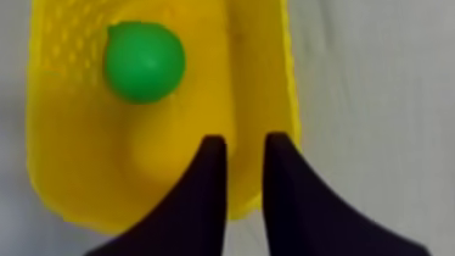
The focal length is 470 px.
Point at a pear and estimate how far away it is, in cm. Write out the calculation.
Location: (142, 61)
Edge pixels: (144, 22), (144, 103)
Span in pixels = 103 - 22 = 81 px
Physical span ≈ 6.5 cm
Depth = focal length * physical span / span in pixels = 470 * 6.5 / 81 = 37.7 cm
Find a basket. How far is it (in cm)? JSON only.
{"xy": [57, 100], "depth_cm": 34.1}
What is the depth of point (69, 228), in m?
0.407
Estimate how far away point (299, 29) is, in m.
0.441
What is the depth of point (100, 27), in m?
0.394
